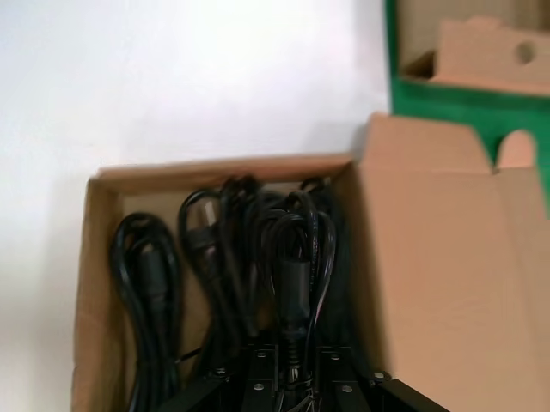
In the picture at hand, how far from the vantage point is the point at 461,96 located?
0.340 m

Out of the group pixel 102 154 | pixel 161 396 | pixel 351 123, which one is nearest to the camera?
pixel 161 396

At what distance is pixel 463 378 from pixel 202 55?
1.104 ft

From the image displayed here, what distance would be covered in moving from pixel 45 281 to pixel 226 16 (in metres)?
0.264

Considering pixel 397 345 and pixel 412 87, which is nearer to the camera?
pixel 397 345

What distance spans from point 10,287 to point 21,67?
17.1 centimetres

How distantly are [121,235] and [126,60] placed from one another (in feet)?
0.490

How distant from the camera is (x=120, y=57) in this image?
278mm

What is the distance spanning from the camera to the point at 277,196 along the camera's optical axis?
0.260 meters

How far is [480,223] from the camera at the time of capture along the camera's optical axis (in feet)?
0.989

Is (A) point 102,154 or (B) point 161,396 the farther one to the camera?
(A) point 102,154

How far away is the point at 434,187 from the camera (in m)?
0.282

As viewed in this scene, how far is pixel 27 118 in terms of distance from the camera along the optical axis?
25.9cm

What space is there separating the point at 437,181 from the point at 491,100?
0.139 m

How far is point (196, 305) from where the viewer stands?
0.841 feet

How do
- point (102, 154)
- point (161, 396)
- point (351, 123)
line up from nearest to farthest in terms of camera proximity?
point (161, 396) → point (102, 154) → point (351, 123)

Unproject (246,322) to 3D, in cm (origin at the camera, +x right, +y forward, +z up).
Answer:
(-2.1, 23.1, -7.8)

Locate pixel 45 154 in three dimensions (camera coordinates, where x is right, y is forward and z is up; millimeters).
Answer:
(-178, 257, 41)

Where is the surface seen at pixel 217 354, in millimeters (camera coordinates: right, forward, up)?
(-42, 237, -104)

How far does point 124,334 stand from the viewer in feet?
0.812

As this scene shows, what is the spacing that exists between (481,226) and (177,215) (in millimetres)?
266

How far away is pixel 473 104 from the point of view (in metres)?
0.342

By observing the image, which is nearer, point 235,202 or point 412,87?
point 235,202
